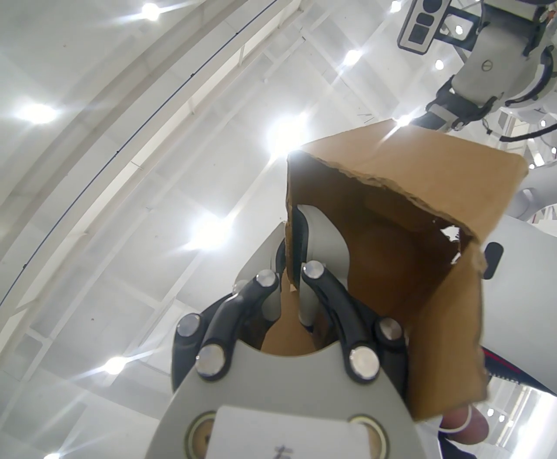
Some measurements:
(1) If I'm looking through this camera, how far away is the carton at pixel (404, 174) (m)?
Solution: roughly 0.08 m
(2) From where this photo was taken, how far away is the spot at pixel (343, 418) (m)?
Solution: roughly 0.04 m
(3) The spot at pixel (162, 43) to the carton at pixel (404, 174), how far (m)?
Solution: roughly 4.33 m
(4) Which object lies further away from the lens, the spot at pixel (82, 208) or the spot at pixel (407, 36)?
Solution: the spot at pixel (82, 208)
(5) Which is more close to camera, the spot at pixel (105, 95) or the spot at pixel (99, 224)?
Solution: the spot at pixel (105, 95)
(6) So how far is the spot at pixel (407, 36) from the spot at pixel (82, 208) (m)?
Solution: roughly 4.32 m
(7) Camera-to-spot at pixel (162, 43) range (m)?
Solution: roughly 2.92 m
